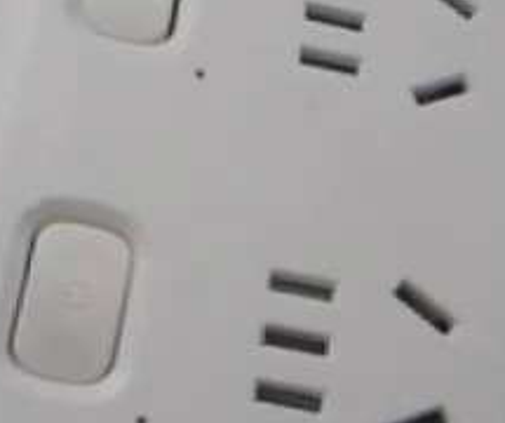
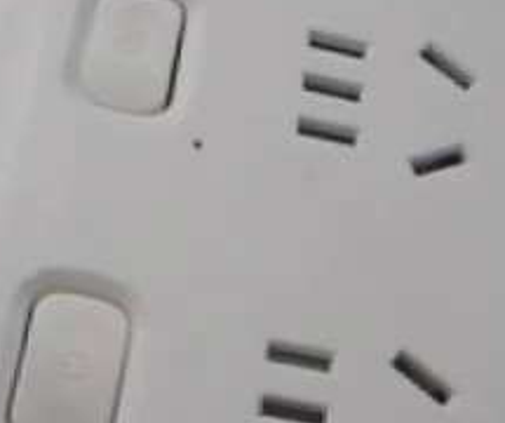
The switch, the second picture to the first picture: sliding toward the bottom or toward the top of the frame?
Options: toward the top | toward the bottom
toward the top
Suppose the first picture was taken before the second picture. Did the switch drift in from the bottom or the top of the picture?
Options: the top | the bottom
the top
